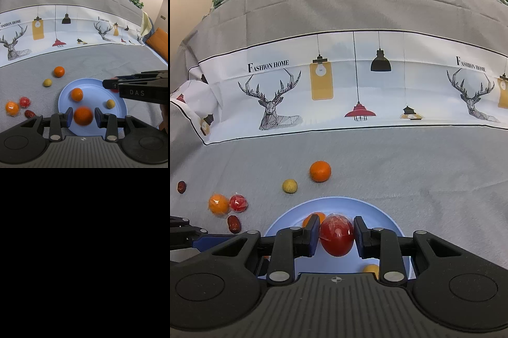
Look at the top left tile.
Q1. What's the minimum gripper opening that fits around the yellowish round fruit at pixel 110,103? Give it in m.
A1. 0.030 meters

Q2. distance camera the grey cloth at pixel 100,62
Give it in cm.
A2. 44.5 centimeters

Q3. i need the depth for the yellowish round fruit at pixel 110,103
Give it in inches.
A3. 11.1 inches

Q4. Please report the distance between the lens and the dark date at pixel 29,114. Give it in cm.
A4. 20.7 centimeters

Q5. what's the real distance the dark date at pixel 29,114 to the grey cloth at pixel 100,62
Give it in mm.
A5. 368 millimeters

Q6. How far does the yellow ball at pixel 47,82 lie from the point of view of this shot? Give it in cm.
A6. 28.8 centimeters

